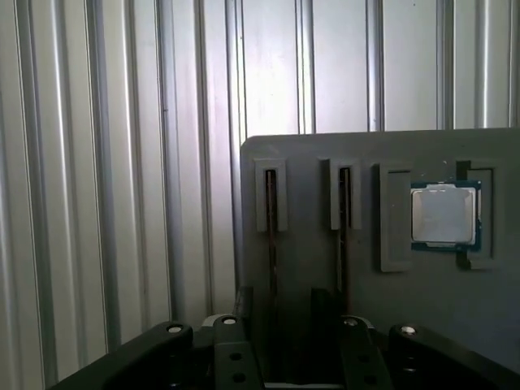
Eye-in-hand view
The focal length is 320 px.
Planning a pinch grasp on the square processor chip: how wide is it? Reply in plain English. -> Around 33 millimetres, I'd say.
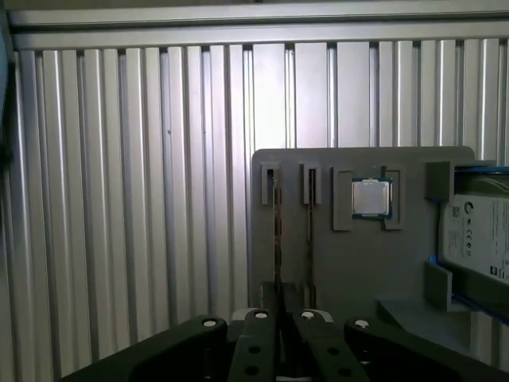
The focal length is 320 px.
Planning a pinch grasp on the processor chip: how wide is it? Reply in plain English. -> Around 34 millimetres, I'd say.
